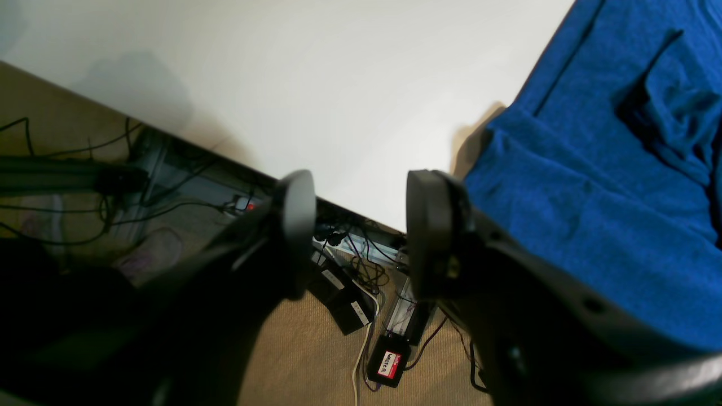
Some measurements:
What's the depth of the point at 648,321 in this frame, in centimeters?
That's 23.3 cm.
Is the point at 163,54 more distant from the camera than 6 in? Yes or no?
Yes.
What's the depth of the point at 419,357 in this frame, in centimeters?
I'd estimate 101.2 cm.
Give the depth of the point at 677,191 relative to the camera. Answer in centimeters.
23.5 cm or so.
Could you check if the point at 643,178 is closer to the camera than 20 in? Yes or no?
Yes.
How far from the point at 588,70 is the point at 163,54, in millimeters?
Somewhere around 293 mm.
